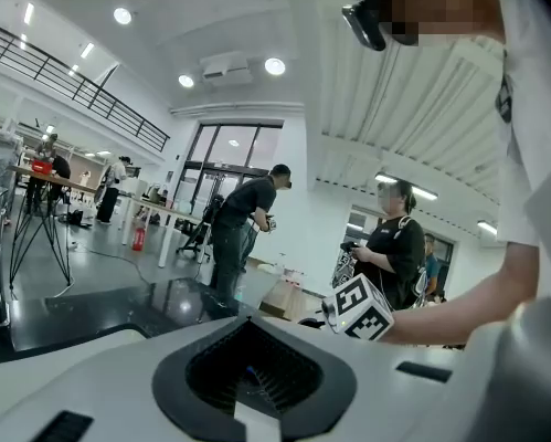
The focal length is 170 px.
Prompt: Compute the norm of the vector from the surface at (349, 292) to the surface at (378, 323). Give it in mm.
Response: 64 mm.

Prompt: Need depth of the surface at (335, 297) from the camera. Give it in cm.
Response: 26.3 cm.

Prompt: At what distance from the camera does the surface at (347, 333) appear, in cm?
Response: 19.3 cm.

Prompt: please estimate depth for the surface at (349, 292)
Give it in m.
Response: 0.244 m.

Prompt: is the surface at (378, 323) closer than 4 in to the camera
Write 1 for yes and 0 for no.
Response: 0

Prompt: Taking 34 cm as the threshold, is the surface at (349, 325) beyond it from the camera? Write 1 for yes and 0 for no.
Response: 0

